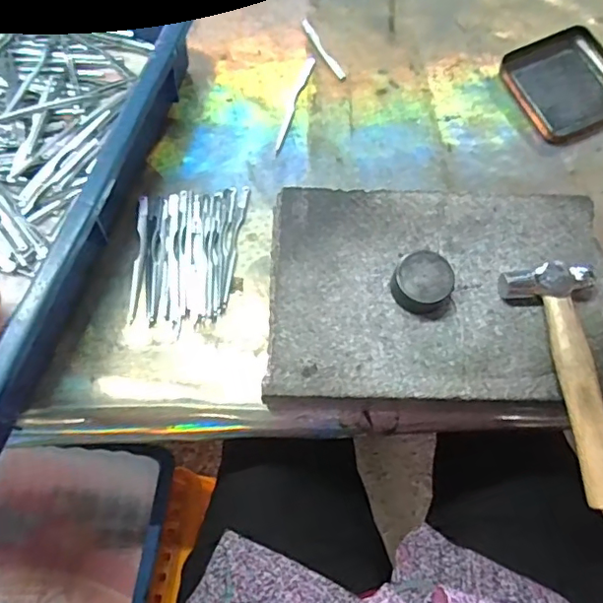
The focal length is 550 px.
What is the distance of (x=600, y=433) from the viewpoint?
33.4 cm

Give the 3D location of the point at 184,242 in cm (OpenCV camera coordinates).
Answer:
(-9.4, -4.7, 44.3)

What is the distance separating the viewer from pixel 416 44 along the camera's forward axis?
1.796 feet

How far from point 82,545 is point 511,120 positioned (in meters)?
0.636

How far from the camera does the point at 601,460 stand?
12.95 inches

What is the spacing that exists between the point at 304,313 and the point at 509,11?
42.5 centimetres

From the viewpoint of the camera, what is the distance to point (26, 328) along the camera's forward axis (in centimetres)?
34.1

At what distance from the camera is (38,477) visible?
2.104ft

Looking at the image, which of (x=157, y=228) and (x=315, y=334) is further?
(x=157, y=228)

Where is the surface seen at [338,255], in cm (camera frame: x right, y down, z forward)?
(2.6, -3.2, 38.6)

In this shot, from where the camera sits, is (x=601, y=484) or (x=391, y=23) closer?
(x=601, y=484)

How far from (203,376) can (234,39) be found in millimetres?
336

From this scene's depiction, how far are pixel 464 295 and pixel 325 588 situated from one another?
22.1 centimetres

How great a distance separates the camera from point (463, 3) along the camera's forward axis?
57.3 cm

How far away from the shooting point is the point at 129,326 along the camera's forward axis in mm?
423

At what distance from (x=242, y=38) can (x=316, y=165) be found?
0.540 ft

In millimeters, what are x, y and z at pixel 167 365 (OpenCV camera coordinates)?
(-99, 47, 412)

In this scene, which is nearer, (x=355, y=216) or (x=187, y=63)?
(x=355, y=216)

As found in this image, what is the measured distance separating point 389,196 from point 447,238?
0.172ft

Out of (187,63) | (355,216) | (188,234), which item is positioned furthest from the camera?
(187,63)

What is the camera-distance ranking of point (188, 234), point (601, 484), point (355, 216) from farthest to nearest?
point (188, 234) → point (355, 216) → point (601, 484)

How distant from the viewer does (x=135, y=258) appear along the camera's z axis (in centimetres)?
44.1

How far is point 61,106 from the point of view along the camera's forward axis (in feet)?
1.551
